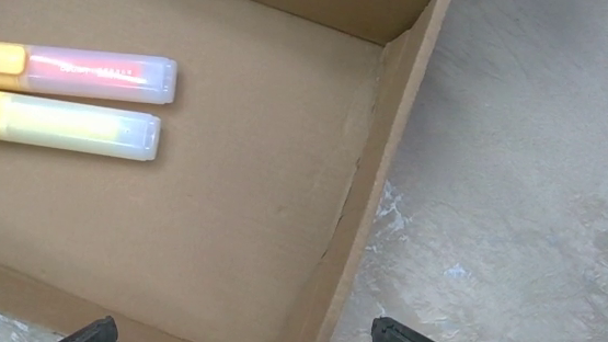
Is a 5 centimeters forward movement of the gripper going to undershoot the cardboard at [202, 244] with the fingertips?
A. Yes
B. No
A
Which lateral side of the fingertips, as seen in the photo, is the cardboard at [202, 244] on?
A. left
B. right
A
